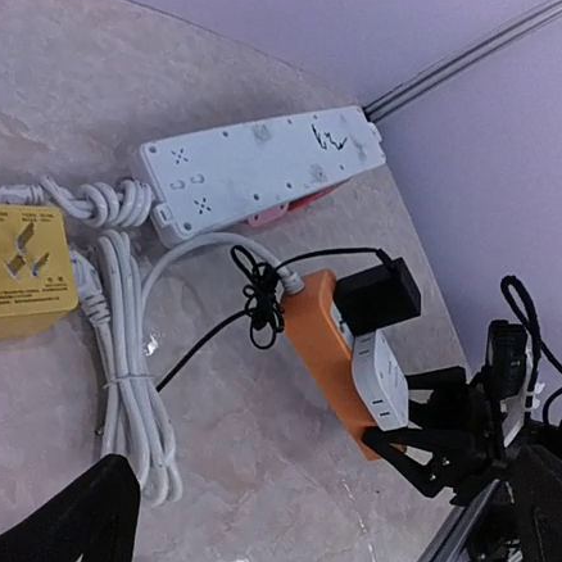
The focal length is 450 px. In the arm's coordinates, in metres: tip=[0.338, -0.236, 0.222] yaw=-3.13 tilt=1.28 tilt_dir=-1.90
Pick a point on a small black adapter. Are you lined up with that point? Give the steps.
Small black adapter: at (380, 297)
Going straight down, the gripper lands at: (50, 499)
Error right in the image ≈ 0.130 m
Error up in the image ≈ 0.139 m
Image right, in the arm's axes = (cos(yaw), sin(yaw)) = (cos(-3.13), sin(-3.13)) = (-1.000, -0.012)
Image up, in the arm's axes = (-sin(yaw), cos(yaw)) = (0.012, -1.000)
Move = error right * image right + error up * image up = 0.130 * (-1.000, -0.012) + 0.139 * (0.012, -1.000) = (-0.128, -0.141) m
Target = tip + move = (0.338, -0.236) + (-0.128, -0.141) = (0.210, -0.377) m
Length of the move = sqrt((-0.128)^2 + (-0.141)^2) = 0.190 m
Lined up (within 0.02 m)? 0.190 >= 0.02, so no
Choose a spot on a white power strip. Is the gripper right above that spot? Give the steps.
White power strip: at (214, 178)
Going straight down, the gripper lands at: (50, 499)
Error right in the image ≈ 0.043 m
Error up in the image ≈ 0.243 m
Image right, in the arm's axes = (cos(yaw), sin(yaw)) = (cos(-3.13), sin(-3.13)) = (-1.000, -0.012)
Image up, in the arm's axes = (-sin(yaw), cos(yaw)) = (0.012, -1.000)
Move = error right * image right + error up * image up = 0.043 * (-1.000, -0.012) + 0.243 * (0.012, -1.000) = (-0.040, -0.244) m
Target = tip + move = (0.338, -0.236) + (-0.040, -0.244) = (0.298, -0.480) m
Length of the move = sqrt((-0.040)^2 + (-0.244)^2) = 0.247 m
Lined up (within 0.02 m)? 0.247 >= 0.02, so no
